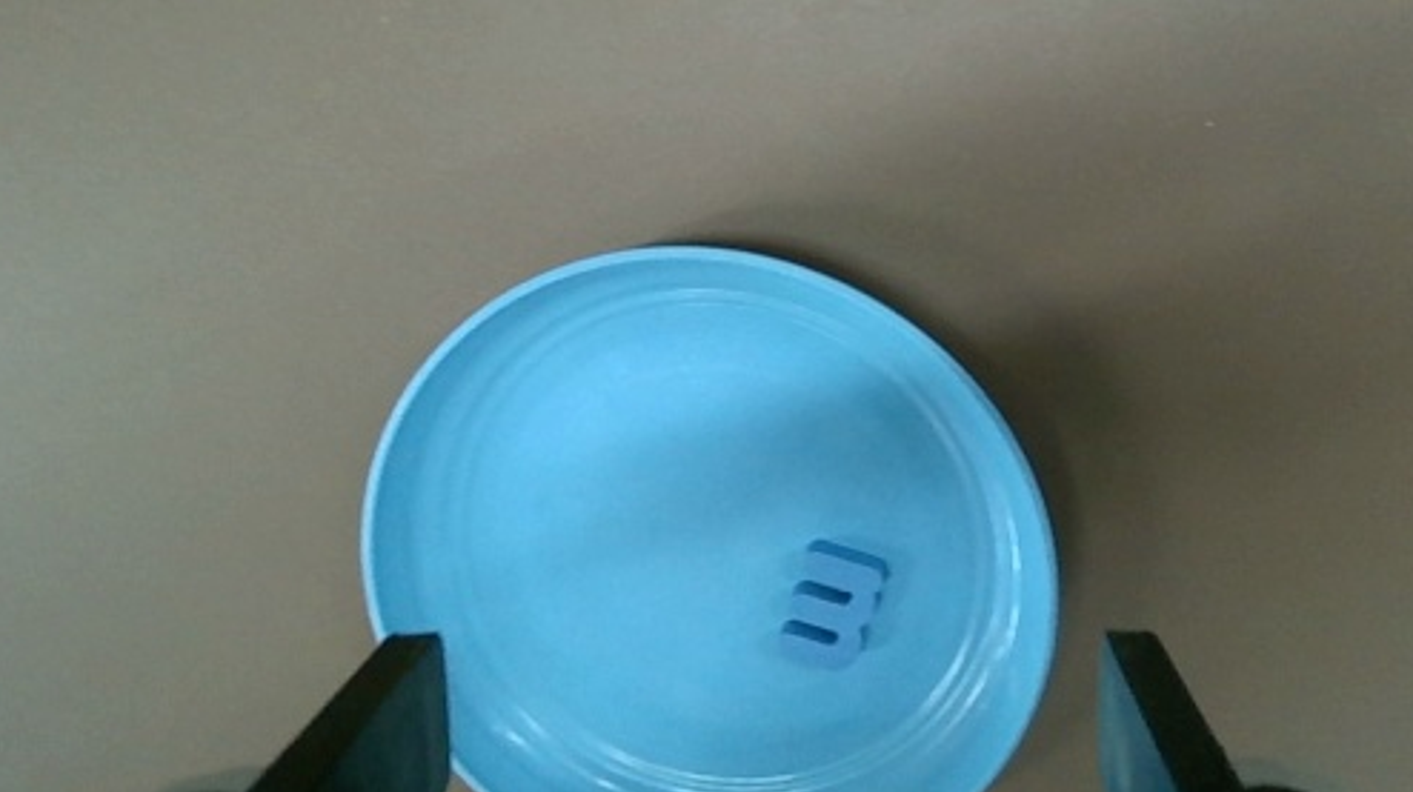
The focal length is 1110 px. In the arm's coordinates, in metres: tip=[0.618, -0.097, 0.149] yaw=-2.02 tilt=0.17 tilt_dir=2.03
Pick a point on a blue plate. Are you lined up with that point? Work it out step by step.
Blue plate: pixel (713, 527)
Going straight down, the gripper lands at: (863, 352)
Gap right in the picture ≈ -0.045 m
Gap up in the picture ≈ -0.056 m
Picture right, in the arm's axes = (cos(yaw), sin(yaw)) = (cos(-2.02), sin(-2.02)) = (-0.434, -0.901)
Picture up, in the arm's axes = (-sin(yaw), cos(yaw)) = (0.901, -0.434)
Move = gap right × picture right + gap up × picture up = -0.045 × (-0.434, -0.901) + (-0.056) × (0.901, -0.434) = (-0.031, 0.065) m
Goal = tip + move = (0.618, -0.097) + (-0.031, 0.065) = (0.587, -0.032) m
Distance to move = √((-0.031)² + 0.065²) = 0.072 m
Lined up (within 0.02 m)? 0.072 ≥ 0.02, so no
